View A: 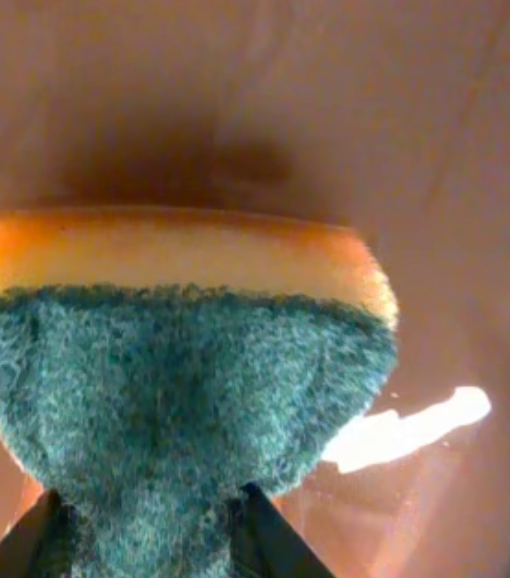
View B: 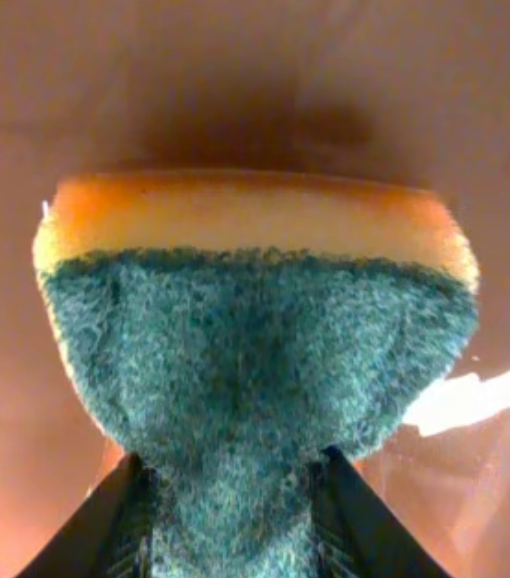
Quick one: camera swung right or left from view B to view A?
Right.

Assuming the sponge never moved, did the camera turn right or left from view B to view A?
Right.

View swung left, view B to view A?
No.

